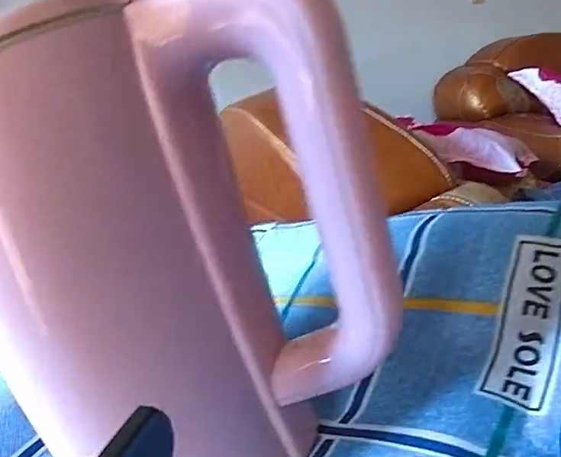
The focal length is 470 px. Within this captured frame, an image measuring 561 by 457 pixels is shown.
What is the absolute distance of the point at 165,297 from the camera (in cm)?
15.5

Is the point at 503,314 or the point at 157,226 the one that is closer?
the point at 157,226

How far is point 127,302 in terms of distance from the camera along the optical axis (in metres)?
0.148

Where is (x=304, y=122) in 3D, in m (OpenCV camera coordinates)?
(0.007, -0.031, 0.137)

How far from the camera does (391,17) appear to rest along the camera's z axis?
212.3 centimetres

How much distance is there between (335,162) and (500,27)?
8.869ft

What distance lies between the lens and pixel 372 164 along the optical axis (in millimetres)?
144

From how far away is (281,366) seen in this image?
18.6 centimetres

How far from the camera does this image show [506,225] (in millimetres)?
244

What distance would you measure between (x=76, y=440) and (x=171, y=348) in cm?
5.9

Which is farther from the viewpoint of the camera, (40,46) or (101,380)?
(101,380)

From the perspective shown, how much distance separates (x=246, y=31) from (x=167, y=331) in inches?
3.96

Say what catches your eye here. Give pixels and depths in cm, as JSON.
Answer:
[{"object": "pink kettle", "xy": [112, 244], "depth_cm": 14.3}]

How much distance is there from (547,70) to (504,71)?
0.746 feet

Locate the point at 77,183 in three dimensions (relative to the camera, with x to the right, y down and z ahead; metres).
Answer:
(-0.063, -0.015, 0.134)

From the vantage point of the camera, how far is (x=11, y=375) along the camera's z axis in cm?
16.0

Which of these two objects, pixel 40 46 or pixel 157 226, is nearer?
pixel 40 46

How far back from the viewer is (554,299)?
20.3cm
